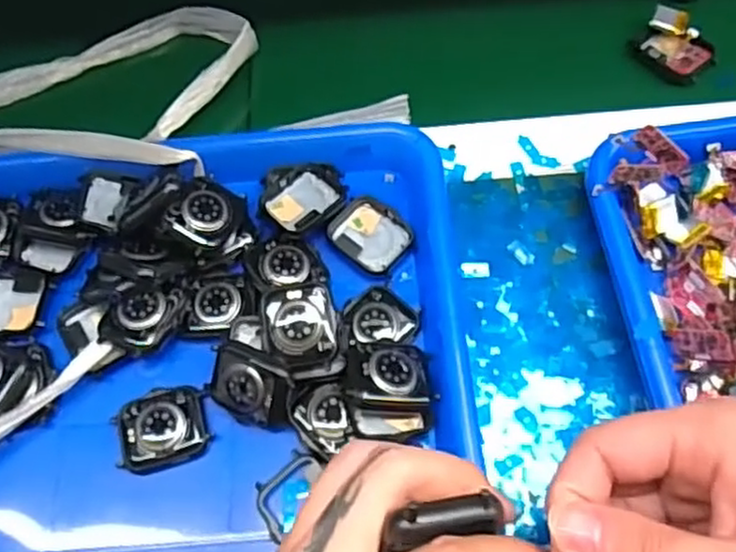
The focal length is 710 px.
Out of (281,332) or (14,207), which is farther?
(14,207)

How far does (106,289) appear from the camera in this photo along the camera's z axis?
14.77 inches

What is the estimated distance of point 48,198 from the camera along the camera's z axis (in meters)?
0.42

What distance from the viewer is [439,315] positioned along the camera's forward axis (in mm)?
368

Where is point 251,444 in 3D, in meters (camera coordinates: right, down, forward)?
(-0.059, 0.086, 0.369)

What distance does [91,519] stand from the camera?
14.30 inches

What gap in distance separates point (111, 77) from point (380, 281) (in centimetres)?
25.1

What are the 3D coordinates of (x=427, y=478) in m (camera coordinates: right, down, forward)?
(0.019, 0.063, 0.228)

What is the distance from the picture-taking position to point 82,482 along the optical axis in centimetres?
36.9

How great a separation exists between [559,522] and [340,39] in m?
1.10

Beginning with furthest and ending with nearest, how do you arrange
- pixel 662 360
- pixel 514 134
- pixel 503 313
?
pixel 514 134, pixel 503 313, pixel 662 360

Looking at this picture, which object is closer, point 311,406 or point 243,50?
point 311,406

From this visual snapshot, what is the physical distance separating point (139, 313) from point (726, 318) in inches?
11.73

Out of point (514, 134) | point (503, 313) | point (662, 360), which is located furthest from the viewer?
point (514, 134)

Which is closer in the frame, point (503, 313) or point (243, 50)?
point (503, 313)

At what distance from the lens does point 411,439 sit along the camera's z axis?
0.36m

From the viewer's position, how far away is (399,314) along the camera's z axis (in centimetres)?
38.0

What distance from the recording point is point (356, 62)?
3.973 ft

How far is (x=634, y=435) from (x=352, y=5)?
1060 mm

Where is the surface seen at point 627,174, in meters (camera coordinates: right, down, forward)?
(0.136, -0.053, 0.367)

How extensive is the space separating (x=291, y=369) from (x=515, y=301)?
0.13m

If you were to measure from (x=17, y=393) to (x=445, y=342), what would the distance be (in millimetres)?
217

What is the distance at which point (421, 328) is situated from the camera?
0.38m
